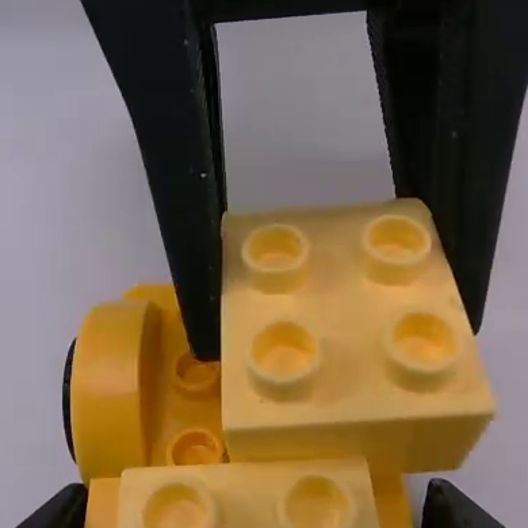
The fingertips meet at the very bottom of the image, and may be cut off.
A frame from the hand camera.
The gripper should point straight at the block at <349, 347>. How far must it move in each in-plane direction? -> Move 12 mm right and 39 mm up to align with the block at <349, 347>.
